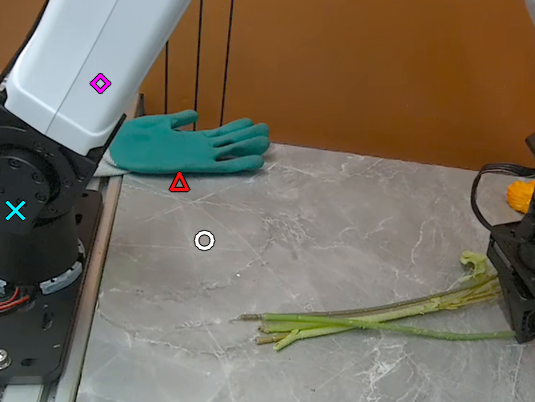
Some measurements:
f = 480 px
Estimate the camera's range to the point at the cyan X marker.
The depth is 344 mm.
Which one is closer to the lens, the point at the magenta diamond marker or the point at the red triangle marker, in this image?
Should be the point at the magenta diamond marker.
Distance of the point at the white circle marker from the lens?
I'd say 485 mm.
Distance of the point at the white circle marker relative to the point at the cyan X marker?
The distance is about 175 mm.
